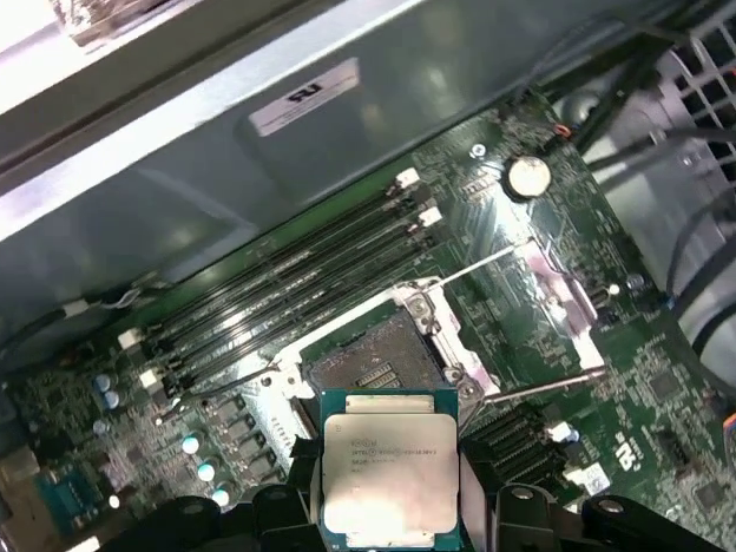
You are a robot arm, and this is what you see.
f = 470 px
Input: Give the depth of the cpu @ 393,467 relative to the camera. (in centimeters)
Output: 14.8 centimeters
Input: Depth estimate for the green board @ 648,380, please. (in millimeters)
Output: 231 millimeters
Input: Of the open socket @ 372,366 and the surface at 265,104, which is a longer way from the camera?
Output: the open socket @ 372,366
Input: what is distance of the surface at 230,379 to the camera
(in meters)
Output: 0.228 meters
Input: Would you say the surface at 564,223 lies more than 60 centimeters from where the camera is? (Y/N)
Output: N
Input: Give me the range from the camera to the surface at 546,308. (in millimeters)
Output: 231 millimeters
